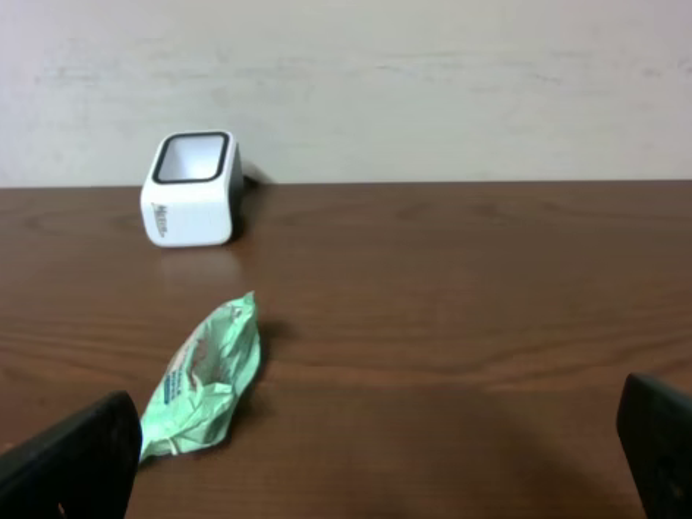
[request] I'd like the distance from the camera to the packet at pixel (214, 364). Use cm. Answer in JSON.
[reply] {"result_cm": 29.0}
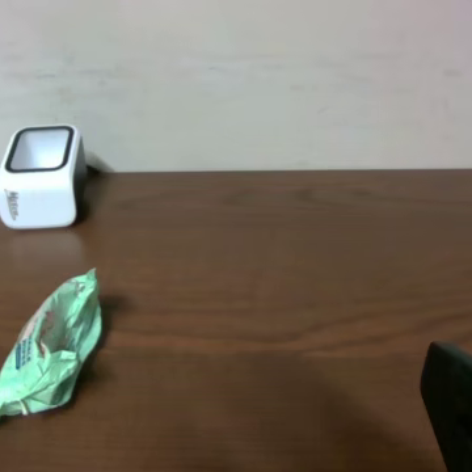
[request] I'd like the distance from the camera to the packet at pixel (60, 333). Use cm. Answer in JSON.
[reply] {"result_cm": 29.0}
